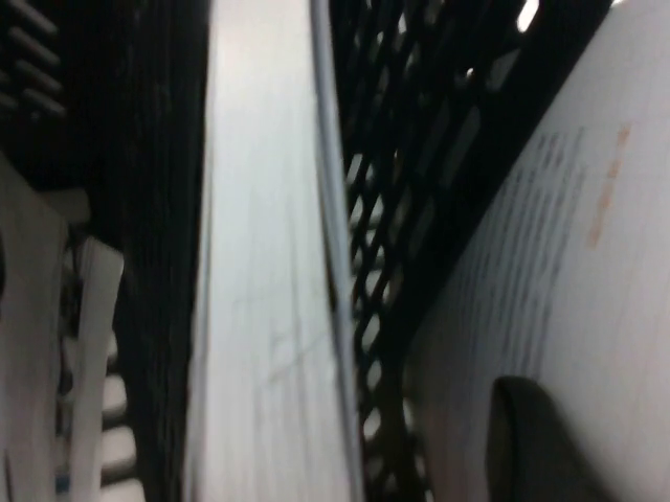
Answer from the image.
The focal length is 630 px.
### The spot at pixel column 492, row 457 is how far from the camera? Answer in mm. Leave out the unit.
106

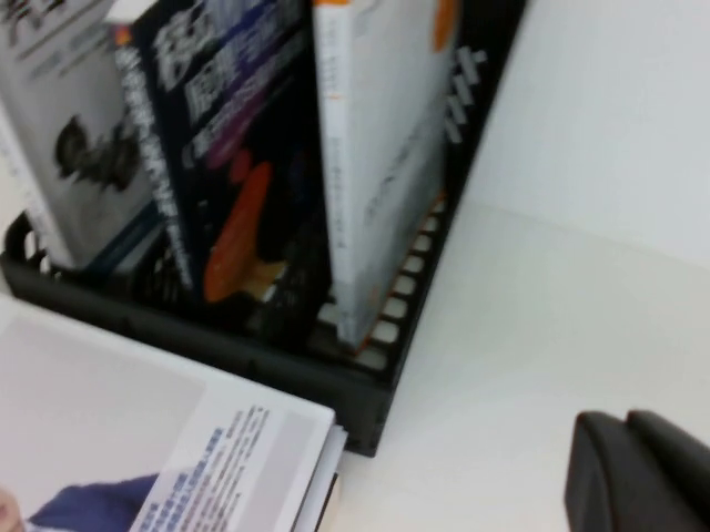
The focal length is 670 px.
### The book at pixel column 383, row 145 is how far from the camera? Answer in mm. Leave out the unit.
386

